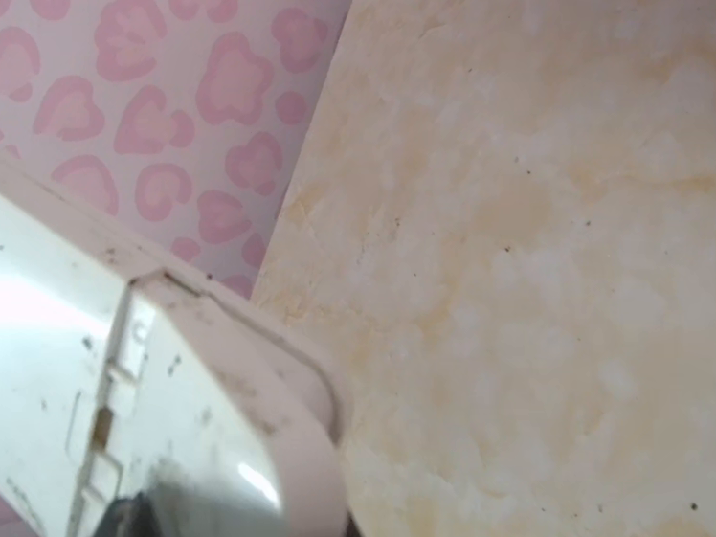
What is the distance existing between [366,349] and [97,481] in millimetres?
351

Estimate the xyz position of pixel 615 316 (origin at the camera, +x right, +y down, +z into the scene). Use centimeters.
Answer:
(10.9, 1.6, 32.3)

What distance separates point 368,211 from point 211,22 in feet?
0.86

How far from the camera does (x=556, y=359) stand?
0.34m

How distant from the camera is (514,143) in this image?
15.41 inches

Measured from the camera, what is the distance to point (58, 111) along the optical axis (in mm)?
546

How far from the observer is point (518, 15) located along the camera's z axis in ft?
1.35

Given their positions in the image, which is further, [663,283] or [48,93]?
[48,93]

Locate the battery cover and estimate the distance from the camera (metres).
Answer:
(200, 388), 0.083 metres

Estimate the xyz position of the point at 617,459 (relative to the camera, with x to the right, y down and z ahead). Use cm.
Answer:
(10.2, 7.0, 30.9)

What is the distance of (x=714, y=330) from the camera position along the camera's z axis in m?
0.29

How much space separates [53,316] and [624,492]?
266 mm

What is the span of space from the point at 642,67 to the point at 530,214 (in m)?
0.09

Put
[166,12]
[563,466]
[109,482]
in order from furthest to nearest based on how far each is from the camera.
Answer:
[166,12] > [563,466] > [109,482]

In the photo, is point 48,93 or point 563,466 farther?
point 48,93

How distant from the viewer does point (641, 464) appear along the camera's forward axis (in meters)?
0.30

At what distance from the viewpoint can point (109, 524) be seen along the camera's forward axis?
0.282ft

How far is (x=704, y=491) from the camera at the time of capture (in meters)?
0.28
